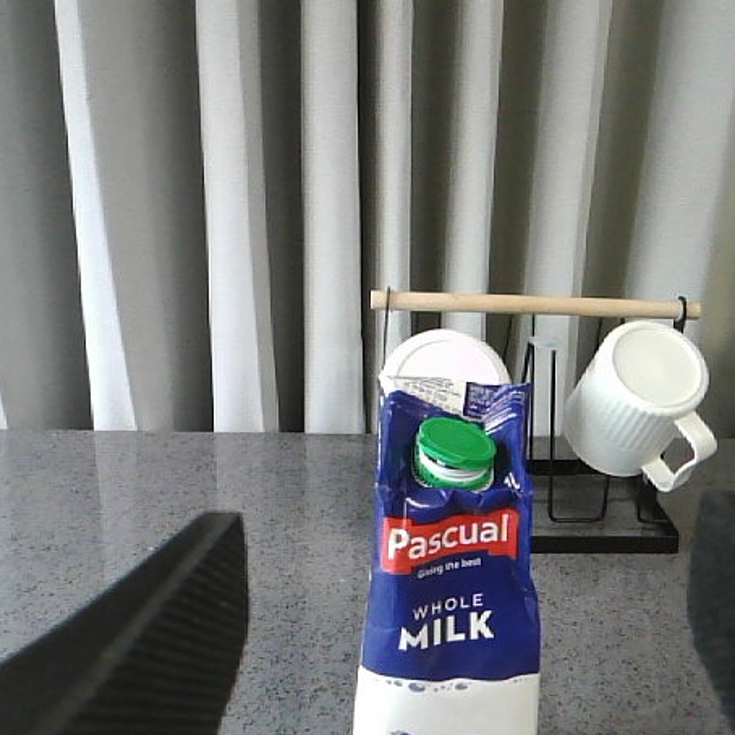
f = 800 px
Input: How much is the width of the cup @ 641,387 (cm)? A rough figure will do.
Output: 10 centimetres
